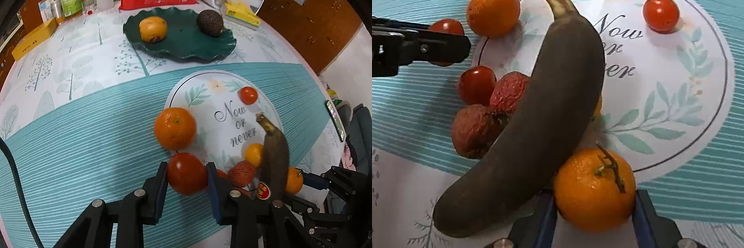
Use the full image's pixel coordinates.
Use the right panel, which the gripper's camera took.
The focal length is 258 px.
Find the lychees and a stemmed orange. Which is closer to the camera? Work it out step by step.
Lychees: at (509, 93), depth ≈ 14.1 cm
Stemmed orange: at (595, 188), depth ≈ 10.2 cm
Comparison: 10.2 < 14.1
Answer: stemmed orange
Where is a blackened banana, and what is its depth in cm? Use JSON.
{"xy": [534, 126], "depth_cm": 11.0}
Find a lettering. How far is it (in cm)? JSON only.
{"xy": [619, 70], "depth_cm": 17.6}
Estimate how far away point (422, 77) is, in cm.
18.6
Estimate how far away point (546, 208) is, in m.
0.102
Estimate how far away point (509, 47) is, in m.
0.190
